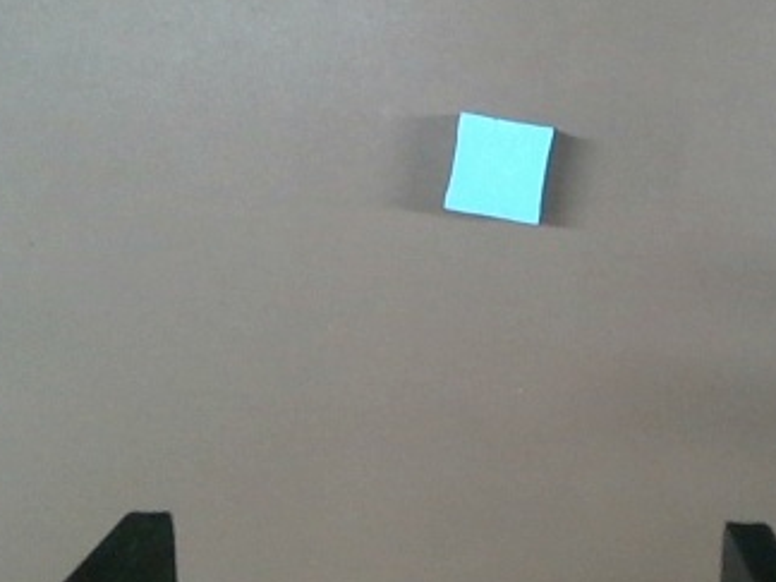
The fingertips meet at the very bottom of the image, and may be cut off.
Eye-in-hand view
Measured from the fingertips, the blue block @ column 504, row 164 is 425 mm away.
